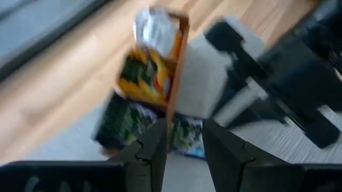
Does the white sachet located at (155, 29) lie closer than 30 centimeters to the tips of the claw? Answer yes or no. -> Yes
